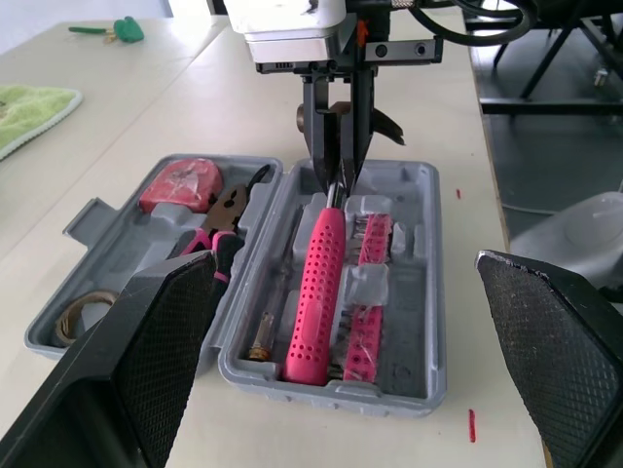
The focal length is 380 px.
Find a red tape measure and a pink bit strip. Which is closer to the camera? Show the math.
Red tape measure: pixel (184, 180), depth ≈ 31.6 cm
Pink bit strip: pixel (364, 340), depth ≈ 20.9 cm
Compare the depths: 20.9 < 31.6
Answer: pink bit strip
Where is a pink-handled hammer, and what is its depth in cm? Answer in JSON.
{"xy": [316, 283], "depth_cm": 21.8}
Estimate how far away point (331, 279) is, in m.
0.22
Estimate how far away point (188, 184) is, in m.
0.31
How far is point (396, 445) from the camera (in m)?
0.18
